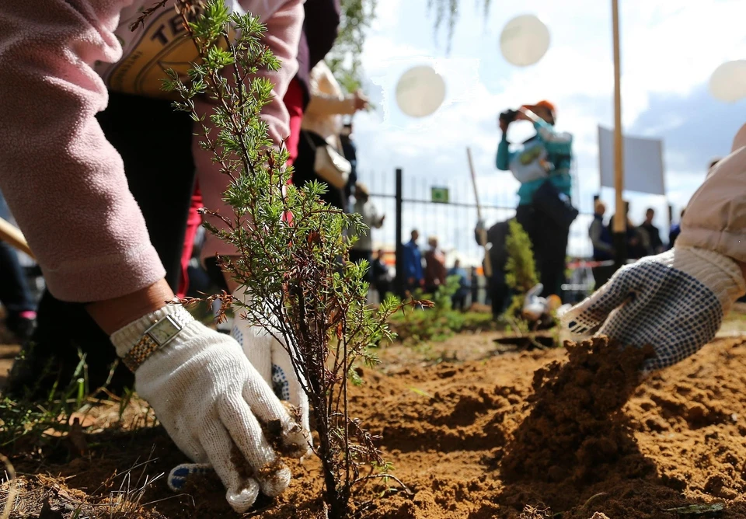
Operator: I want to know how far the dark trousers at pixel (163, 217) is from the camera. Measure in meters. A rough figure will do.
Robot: ~1.5 m
